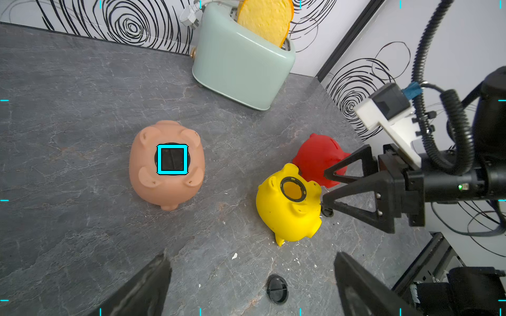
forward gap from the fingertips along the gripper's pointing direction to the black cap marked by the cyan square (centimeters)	15.0
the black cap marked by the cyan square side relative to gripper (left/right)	left
